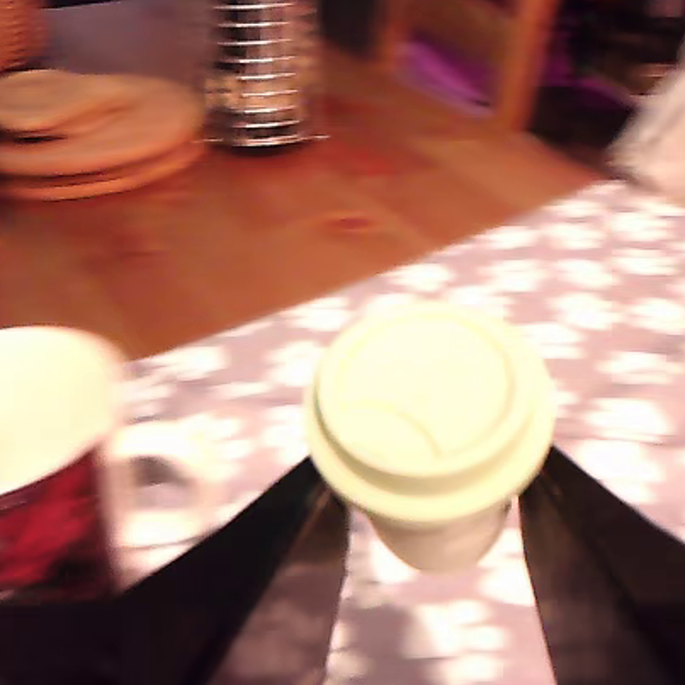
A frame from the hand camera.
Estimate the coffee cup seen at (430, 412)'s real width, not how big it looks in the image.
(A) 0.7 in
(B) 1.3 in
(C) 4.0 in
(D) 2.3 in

B

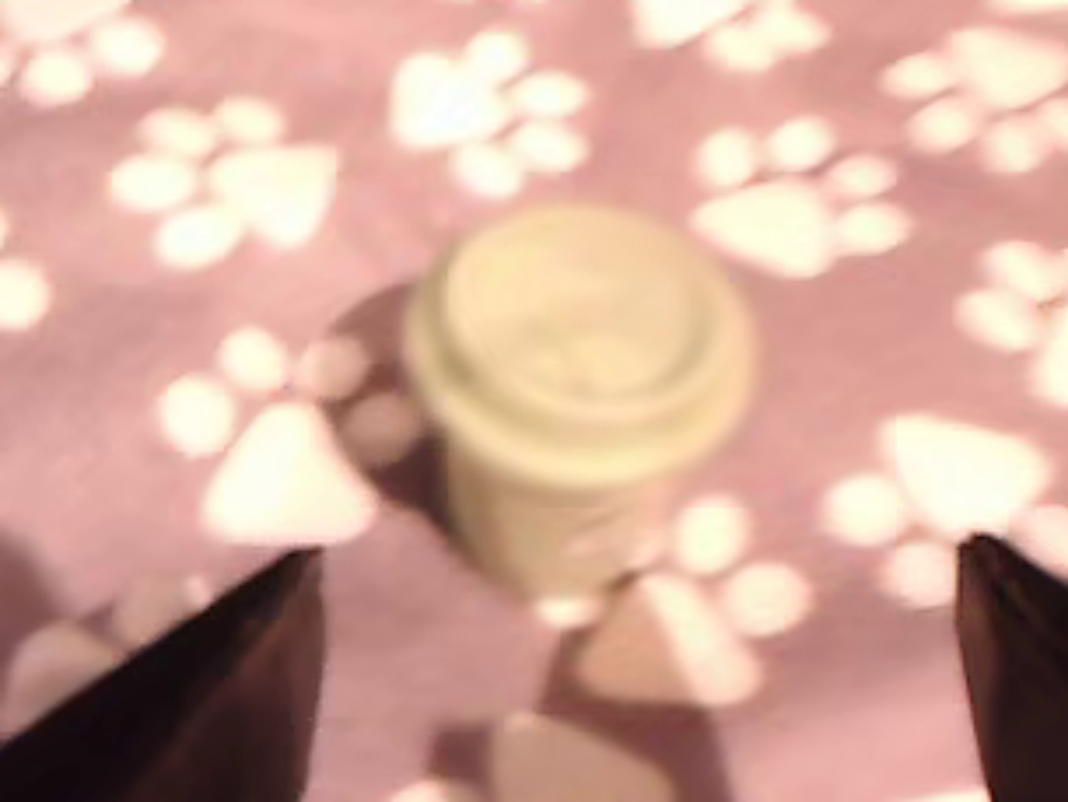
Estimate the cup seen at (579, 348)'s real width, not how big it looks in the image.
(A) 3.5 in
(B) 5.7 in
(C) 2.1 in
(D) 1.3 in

D

